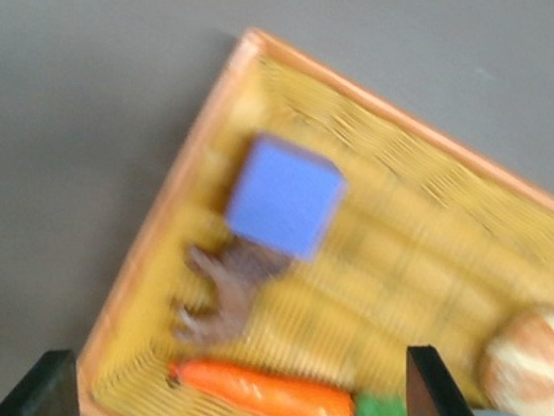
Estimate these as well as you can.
What is the Euclidean distance from the gripper fingertips to the croissant at [538, 367] in cm? A rough figure will do.
Answer:
About 32 cm
